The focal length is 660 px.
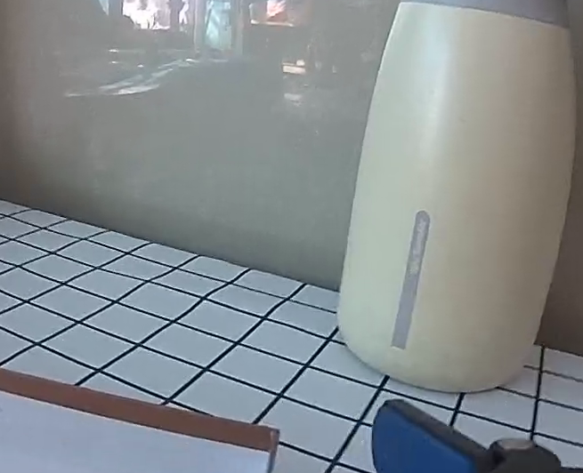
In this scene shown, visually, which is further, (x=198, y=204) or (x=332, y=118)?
(x=198, y=204)

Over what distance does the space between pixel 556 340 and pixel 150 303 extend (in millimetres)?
313

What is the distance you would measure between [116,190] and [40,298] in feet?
0.677

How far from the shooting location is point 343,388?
0.381m

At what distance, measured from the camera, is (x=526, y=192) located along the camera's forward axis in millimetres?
355

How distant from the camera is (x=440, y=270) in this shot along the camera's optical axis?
364 millimetres

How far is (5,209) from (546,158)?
49.2 centimetres

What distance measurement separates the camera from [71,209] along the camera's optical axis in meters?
0.650

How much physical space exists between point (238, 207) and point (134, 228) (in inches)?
4.48

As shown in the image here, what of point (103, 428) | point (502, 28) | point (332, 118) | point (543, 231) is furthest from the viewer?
point (332, 118)

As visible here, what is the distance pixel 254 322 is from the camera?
1.476 feet

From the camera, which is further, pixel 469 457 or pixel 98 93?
pixel 98 93

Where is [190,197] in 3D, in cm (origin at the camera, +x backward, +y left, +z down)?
(-59.4, 9.0, -3.5)

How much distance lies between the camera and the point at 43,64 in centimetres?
62.5

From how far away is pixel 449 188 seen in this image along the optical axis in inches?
14.02

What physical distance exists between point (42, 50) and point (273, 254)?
0.315m

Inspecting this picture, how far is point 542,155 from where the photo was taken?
1.156ft

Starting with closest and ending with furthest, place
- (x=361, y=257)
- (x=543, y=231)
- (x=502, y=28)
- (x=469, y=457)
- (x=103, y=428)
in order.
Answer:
(x=469, y=457) → (x=103, y=428) → (x=502, y=28) → (x=543, y=231) → (x=361, y=257)

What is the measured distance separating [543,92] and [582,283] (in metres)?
0.193

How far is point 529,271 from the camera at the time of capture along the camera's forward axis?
37.2cm

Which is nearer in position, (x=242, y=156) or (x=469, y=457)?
(x=469, y=457)

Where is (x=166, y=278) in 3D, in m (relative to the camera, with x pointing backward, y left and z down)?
(-0.497, 0.094, 0.032)

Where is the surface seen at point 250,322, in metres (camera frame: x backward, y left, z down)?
(-0.449, 0.027, 0.058)
